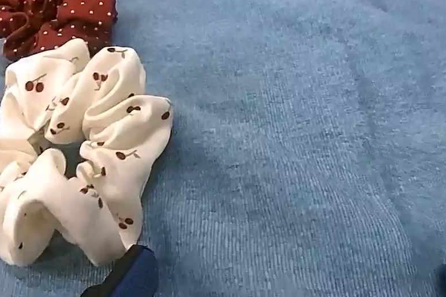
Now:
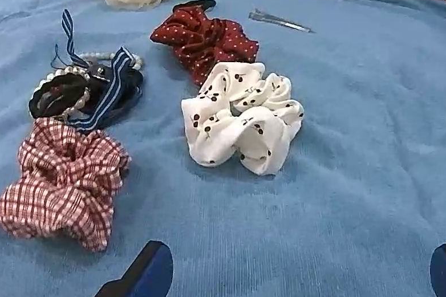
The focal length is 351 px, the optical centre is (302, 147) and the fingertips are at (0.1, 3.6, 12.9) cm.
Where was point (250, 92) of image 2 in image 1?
[53, 108]
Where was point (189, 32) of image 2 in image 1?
[10, 15]
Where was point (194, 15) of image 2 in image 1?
out of view
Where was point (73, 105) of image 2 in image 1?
out of view
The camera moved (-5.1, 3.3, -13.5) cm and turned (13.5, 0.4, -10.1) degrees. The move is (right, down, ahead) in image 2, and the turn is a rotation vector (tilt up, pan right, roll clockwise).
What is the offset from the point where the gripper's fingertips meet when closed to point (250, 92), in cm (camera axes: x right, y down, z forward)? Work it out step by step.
In image 1: (53, 108)
Lens distortion: too large to triangulate
Depth ~ 24.1 cm
Right of the camera = (x - centre x) * depth / focal length = (250 - 302) * 24.1 / 351 = -3.6 cm
Down from the camera = (y - centre y) * depth / focal length = (92 - 147) * 24.1 / 351 = -3.8 cm
From the fingertips = (right, down, depth) - fingertips = (-3.6, -3.8, 24.1) - (0.1, 3.6, 12.9) = (-3.7, -7.4, 11.2) cm
Between the fingers? no
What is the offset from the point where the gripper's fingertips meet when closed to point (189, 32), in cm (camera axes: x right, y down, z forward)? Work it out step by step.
In image 1: (10, 15)
Lens distortion: too large to triangulate
Depth ~ 28.2 cm
Right of the camera ~ -9.8 cm
Down from the camera ~ -9.9 cm
From the fingertips = (right, down, depth) - fingertips = (-9.8, -9.9, 28.2) - (0.1, 3.6, 12.9) = (-9.9, -13.5, 15.3) cm
Between the fingers? no
